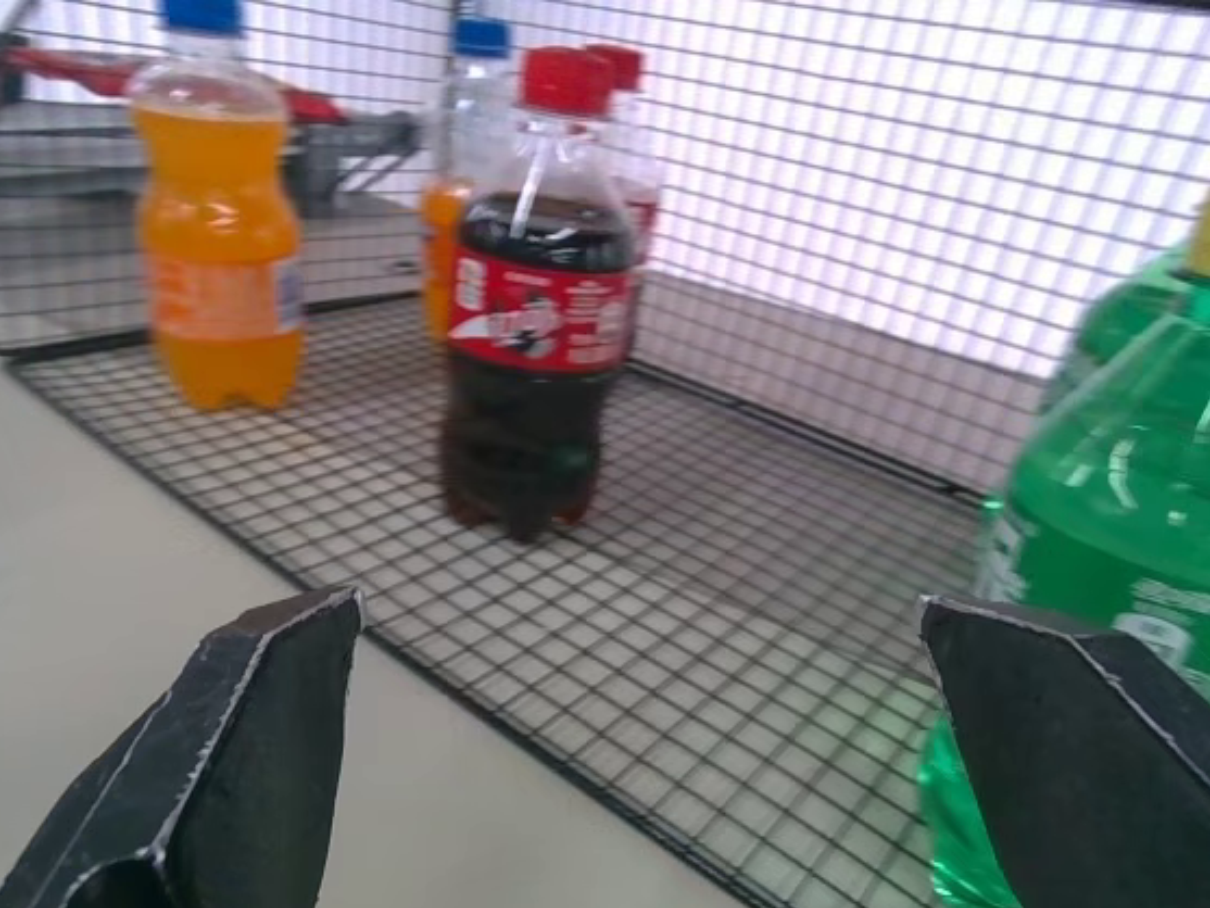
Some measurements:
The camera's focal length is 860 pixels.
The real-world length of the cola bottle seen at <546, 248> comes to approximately 6.4 in.
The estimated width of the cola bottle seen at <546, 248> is 2.2 in.
